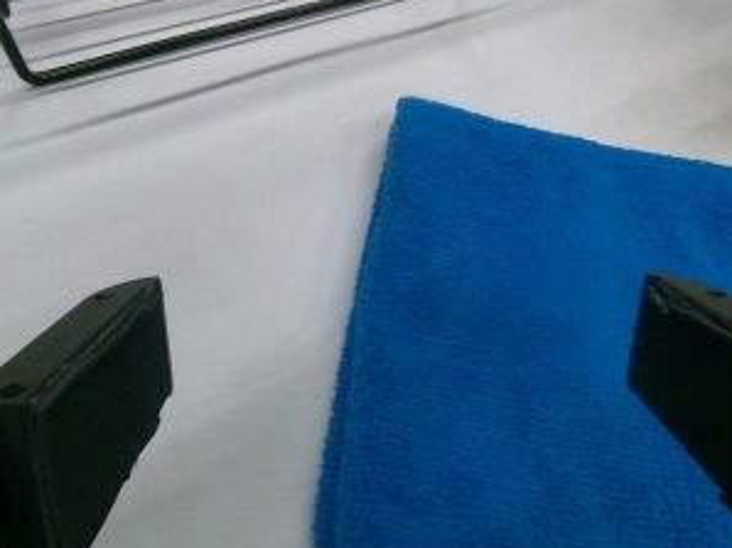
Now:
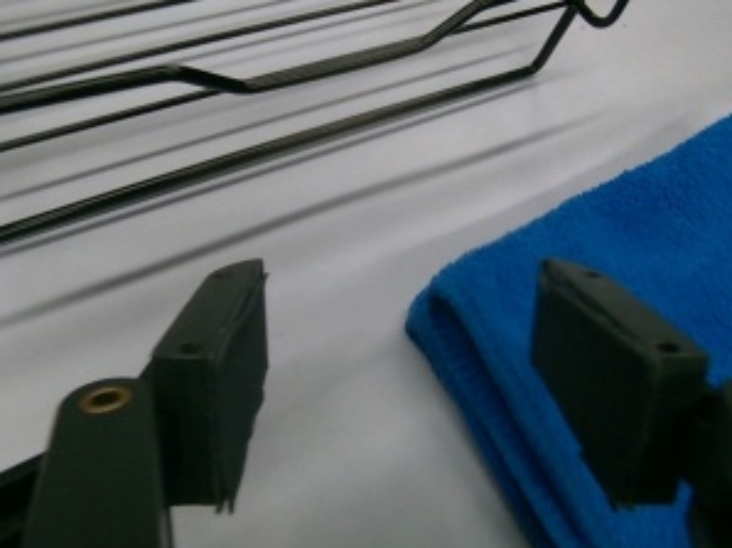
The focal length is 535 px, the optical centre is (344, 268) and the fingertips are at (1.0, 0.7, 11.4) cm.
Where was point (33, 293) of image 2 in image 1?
[82, 114]
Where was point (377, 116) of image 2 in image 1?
[335, 4]
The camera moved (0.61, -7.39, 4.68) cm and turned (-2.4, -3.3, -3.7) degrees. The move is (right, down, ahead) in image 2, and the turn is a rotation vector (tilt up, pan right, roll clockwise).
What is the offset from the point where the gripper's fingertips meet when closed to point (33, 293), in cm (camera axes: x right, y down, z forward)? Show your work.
In image 1: (82, 114)
Lens distortion: small
Without the rotation = (82, 114) rotated by (2.4, 3.3, 3.7) degrees = (127, 78)
Disparity in y = 78 - 293 = -215 px
Pixels from centre = 78 - 268 = -190 px
Depth = (focal length * move down - pixels from centre * move ahead) / disparity = (535 * (-7.39) - (-190) * 4.68) / (-215) = (-3953.65 - (-889.2)) / (-215) = -3064.45 / (-215) = 14.3 cm
Right of the camera = (x - centre x) * depth / focal length = (33 - 344) * 14.3 / 535 = -8.3 cm
Down from the camera = (y - centre y) * depth / focal length = (293 - 268) * 14.3 / 535 = 0.7 cm
From the fingertips = (right, down, depth) - fingertips = (-8.3, 0.7, 14.3) - (1.0, 0.7, 11.4) = (-9.3, 0.0, 2.9) cm
Between the fingers? no
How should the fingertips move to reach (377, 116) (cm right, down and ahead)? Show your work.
In image 1: (335, 4)
Lens distortion: small
Without the rotation = (335, 4) rotated by (2.4, 3.3, 3.7) degrees = (384, -24)
Disparity in y = -24 - 116 = -140 px
Pixels from centre = -24 - 268 = -292 px
Depth = (focal length * move down - pixels from centre * move ahead) / disparity = (535 * (-7.39) - (-292) * 4.68) / (-140) = (-3953.65 - (-1366.56)) / (-140) = -2587.09 / (-140) = 18.5 cm
Right of the camera = (x - centre x) * depth / focal length = (377 - 344) * 18.5 / 535 = 1.1 cm
Down from the camera = (y - centre y) * depth / focal length = (116 - 268) * 18.5 / 535 = -5.3 cm
From the fingertips = (right, down, depth) - fingertips = (1.1, -5.3, 18.5) - (1.0, 0.7, 11.4) = (0.1, -6.0, 7.1) cm
Between the fingers? no
